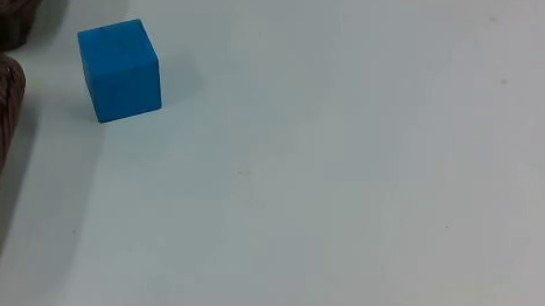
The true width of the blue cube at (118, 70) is 2.0 in.
